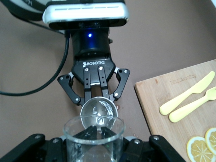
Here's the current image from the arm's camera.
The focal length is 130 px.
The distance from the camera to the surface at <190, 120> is 29.3 cm.
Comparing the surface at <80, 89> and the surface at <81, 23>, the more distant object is the surface at <80, 89>.
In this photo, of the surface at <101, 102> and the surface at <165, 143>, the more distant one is the surface at <101, 102>.
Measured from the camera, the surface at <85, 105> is 18.7 cm away.
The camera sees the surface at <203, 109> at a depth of 30.0 cm.
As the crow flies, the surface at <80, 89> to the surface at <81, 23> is 19.6 cm.
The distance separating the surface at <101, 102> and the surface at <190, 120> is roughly 22.8 cm.
